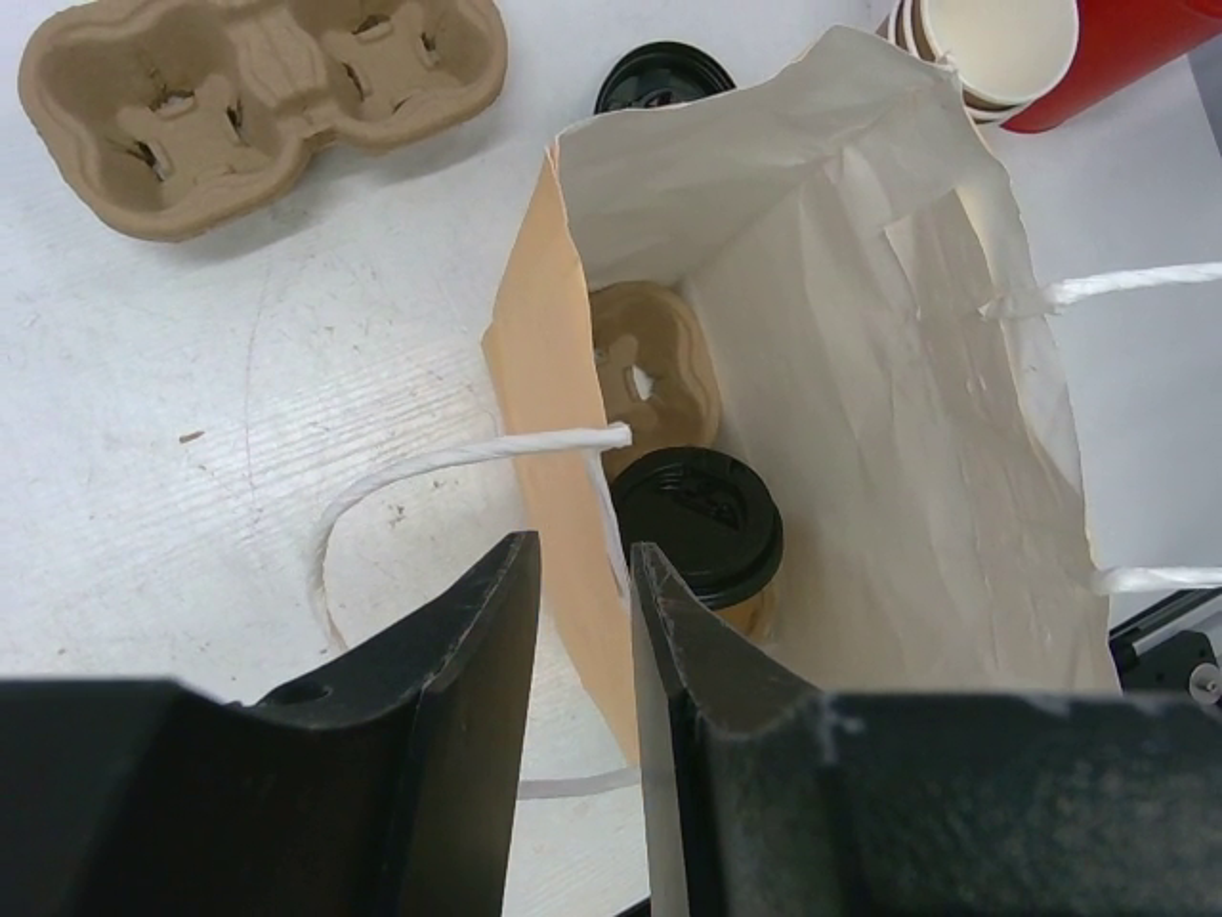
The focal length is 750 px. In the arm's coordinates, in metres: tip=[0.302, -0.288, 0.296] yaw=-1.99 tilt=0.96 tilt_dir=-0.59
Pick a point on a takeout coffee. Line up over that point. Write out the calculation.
Takeout coffee: at (697, 520)
Where the gripper would land: (483, 522)
Offset right in the image ≈ 0.089 m
Offset up in the image ≈ 0.004 m
Image right, in the arm's axes = (cos(yaw), sin(yaw)) = (cos(-1.99), sin(-1.99)) = (-0.407, -0.913)
Image up, in the arm's axes = (-sin(yaw), cos(yaw)) = (0.913, -0.407)
Move = offset right * image right + offset up * image up = 0.089 * (-0.407, -0.913) + 0.004 * (0.913, -0.407) = (-0.033, -0.083) m
New position = tip + move = (0.302, -0.288) + (-0.033, -0.083) = (0.269, -0.371) m
Length of the move = sqrt((-0.033)^2 + (-0.083)^2) = 0.089 m
Lined up before the move (within 0.02 m)? 0.089 >= 0.02, so no
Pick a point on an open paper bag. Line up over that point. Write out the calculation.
Open paper bag: at (860, 344)
Where the gripper would land: (483, 522)
Offset right in the image ≈ 0.122 m
Offset up in the image ≈ 0.070 m
Image right, in the arm's axes = (cos(yaw), sin(yaw)) = (cos(-1.99), sin(-1.99)) = (-0.407, -0.913)
Image up, in the arm's axes = (-sin(yaw), cos(yaw)) = (0.913, -0.407)
Move = offset right * image right + offset up * image up = 0.122 * (-0.407, -0.913) + 0.070 * (0.913, -0.407) = (0.014, -0.140) m
New position = tip + move = (0.302, -0.288) + (0.014, -0.140) = (0.316, -0.428) m
Length of the move = sqrt(0.014^2 + (-0.140)^2) = 0.141 m
Lined up before the move (within 0.02 m)? 0.141 >= 0.02, so no
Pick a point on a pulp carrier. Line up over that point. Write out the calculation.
Pulp carrier: at (640, 373)
Where the gripper would land: (483, 522)
Offset right in the image ≈ 0.088 m
Offset up in the image ≈ 0.087 m
Image right, in the arm's axes = (cos(yaw), sin(yaw)) = (cos(-1.99), sin(-1.99)) = (-0.407, -0.913)
Image up, in the arm's axes = (-sin(yaw), cos(yaw)) = (0.913, -0.407)
Move = offset right * image right + offset up * image up = 0.088 * (-0.407, -0.913) + 0.087 * (0.913, -0.407) = (0.044, -0.116) m
New position = tip + move = (0.302, -0.288) + (0.044, -0.116) = (0.346, -0.404) m
Length of the move = sqrt(0.044^2 + (-0.116)^2) = 0.124 m
Lined up before the move (within 0.02 m)? 0.124 >= 0.02, so no
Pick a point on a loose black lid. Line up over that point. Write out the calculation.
Loose black lid: at (663, 77)
Where the gripper would land: (483, 522)
Offset right in the image ≈ 0.094 m
Offset up in the image ≈ 0.256 m
Image right, in the arm's axes = (cos(yaw), sin(yaw)) = (cos(-1.99), sin(-1.99)) = (-0.407, -0.913)
Image up, in the arm's axes = (-sin(yaw), cos(yaw)) = (0.913, -0.407)
Move = offset right * image right + offset up * image up = 0.094 * (-0.407, -0.913) + 0.256 * (0.913, -0.407) = (0.195, -0.190) m
New position = tip + move = (0.302, -0.288) + (0.195, -0.190) = (0.497, -0.478) m
Length of the move = sqrt(0.195^2 + (-0.190)^2) = 0.272 m
Lined up before the move (within 0.02 m)? 0.272 >= 0.02, so no
